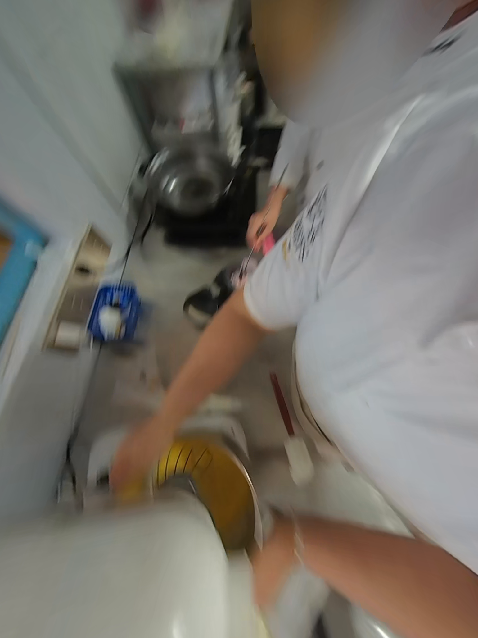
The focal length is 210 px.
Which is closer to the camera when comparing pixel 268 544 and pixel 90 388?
pixel 268 544

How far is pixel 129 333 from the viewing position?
63.7 centimetres

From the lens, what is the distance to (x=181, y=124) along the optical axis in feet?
2.44

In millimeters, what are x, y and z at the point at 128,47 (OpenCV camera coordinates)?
(-292, -719, 549)

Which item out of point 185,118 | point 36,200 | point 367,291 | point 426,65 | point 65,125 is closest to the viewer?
point 367,291

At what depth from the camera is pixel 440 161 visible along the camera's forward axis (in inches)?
5.02

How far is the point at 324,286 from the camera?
20.5cm

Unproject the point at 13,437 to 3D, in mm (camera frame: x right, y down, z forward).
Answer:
(-522, 274, 479)

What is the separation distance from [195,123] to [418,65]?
710 mm

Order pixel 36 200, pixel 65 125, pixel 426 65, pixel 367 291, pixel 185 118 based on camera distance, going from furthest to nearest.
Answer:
1. pixel 185 118
2. pixel 65 125
3. pixel 36 200
4. pixel 426 65
5. pixel 367 291

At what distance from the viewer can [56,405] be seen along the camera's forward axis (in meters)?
0.55

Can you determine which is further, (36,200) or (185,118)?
(185,118)

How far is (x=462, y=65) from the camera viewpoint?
288 millimetres

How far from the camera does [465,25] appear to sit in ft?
0.86

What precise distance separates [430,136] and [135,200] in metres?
0.77

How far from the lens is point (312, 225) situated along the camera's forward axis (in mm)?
203

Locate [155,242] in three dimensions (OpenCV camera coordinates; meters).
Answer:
(-0.317, -0.293, 0.791)

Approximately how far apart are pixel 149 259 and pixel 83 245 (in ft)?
0.97

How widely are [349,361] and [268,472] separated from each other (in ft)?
1.17

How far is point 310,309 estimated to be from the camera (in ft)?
0.76

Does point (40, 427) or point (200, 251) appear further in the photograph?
point (200, 251)

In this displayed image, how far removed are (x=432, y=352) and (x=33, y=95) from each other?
2.523 ft

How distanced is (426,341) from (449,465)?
111 millimetres
